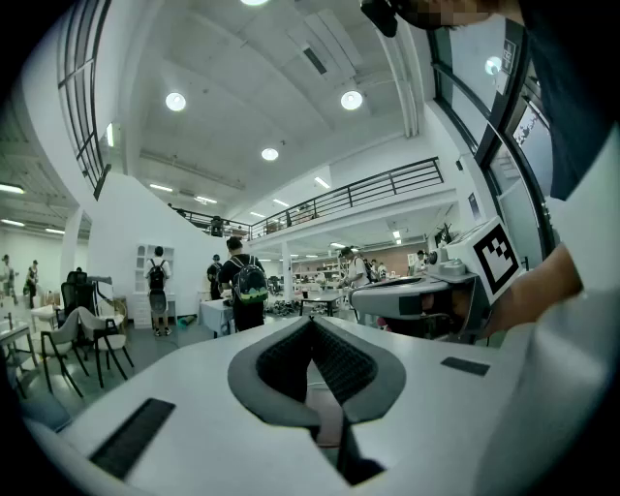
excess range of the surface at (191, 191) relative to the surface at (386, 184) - 286 centimetres
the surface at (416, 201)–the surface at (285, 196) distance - 664 centimetres
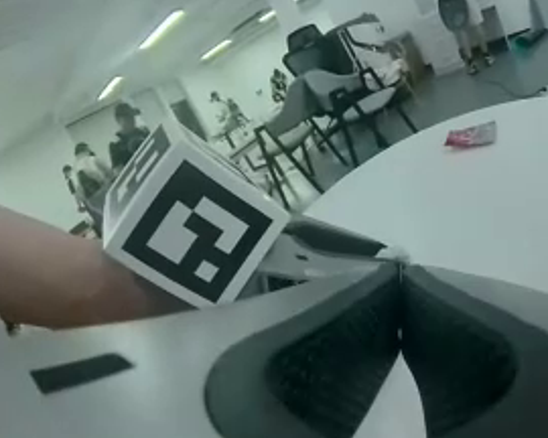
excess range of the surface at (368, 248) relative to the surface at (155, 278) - 8 centimetres
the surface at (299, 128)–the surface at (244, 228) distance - 222 centimetres
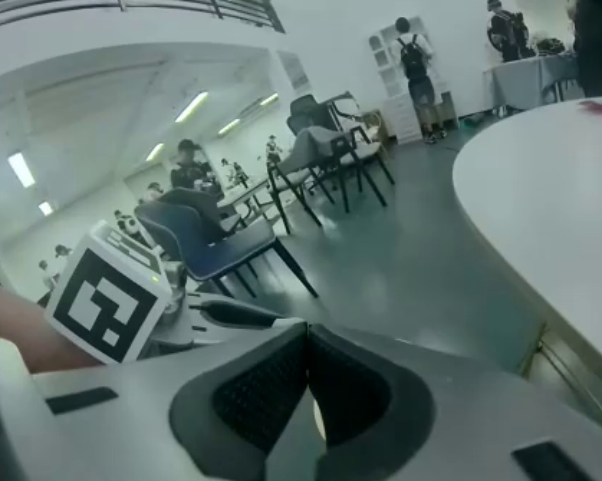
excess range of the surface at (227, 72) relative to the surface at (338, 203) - 123 centimetres
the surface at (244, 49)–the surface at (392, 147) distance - 292 centimetres
